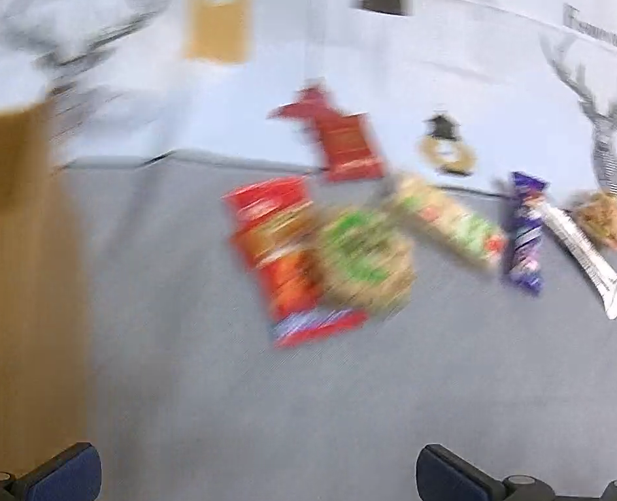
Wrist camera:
(1) Is the red packet seen at 284,260 or the silver bar seen at 586,253 the nearer one?
Solution: The red packet
(2) Let me check the distance from the spot at pixel 228,102 to the spot at pixel 440,225. Report lengths in millimeters. A rough figure will do.
Solution: About 220 mm
(3) Can you tell how far the spot at pixel 228,102 is from the camera, in millimeters? A rough figure will do.
Solution: About 437 mm
(4) I want to know how far the brown snack seen at 602,219 is from the camera. Report lengths in millimeters. A rough figure will do.
Solution: About 431 mm
(5) camera to the spot at pixel 521,286 longer than camera to the spot at pixel 131,335?
Solution: Yes
(6) Is the spot at pixel 221,237 nearer the camera than the spot at pixel 335,151, or is it the reverse?
Solution: The spot at pixel 221,237
(7) Give me the range from the camera to the long bar seen at 448,221. Report lengths in millimeters. A rough figure will do.
Solution: About 393 mm
